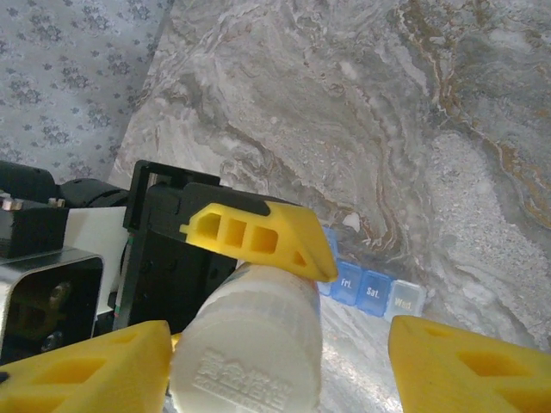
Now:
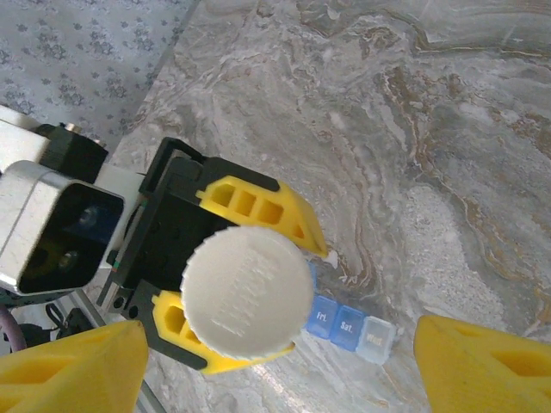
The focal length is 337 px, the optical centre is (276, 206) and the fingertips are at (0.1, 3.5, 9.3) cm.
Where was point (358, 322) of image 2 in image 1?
[385, 287]
